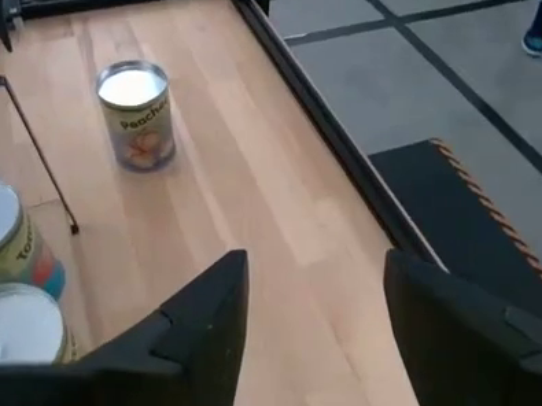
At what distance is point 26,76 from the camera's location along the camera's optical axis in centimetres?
57.6

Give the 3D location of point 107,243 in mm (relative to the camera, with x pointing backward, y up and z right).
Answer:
(-439, -39, -159)

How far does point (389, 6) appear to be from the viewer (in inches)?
92.10

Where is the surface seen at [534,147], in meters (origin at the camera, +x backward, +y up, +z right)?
(-1.762, 0.222, 1.052)

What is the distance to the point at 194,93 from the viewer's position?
57.7 cm

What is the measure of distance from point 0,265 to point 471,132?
1833 millimetres

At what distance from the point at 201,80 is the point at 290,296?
324mm

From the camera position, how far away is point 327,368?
0.380 metres

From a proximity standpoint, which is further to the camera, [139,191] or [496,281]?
[496,281]

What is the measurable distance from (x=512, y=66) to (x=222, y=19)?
1892 mm

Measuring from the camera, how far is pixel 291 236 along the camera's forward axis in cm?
45.7

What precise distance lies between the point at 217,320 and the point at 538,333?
0.163 feet

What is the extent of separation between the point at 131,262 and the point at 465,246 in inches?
49.64

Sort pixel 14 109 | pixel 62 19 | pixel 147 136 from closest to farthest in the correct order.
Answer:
pixel 147 136
pixel 14 109
pixel 62 19

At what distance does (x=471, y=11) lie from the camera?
236.5 centimetres

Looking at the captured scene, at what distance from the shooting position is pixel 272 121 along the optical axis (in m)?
0.555

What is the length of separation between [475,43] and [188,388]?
2.494 metres

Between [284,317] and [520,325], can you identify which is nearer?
[520,325]

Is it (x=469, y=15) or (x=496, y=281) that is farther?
(x=469, y=15)

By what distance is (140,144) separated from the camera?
1.501 feet

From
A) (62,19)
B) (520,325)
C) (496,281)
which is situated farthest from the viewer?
(496,281)

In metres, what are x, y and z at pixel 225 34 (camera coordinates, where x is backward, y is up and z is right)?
(-0.659, 0.247, -0.067)

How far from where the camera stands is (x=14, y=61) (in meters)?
0.593
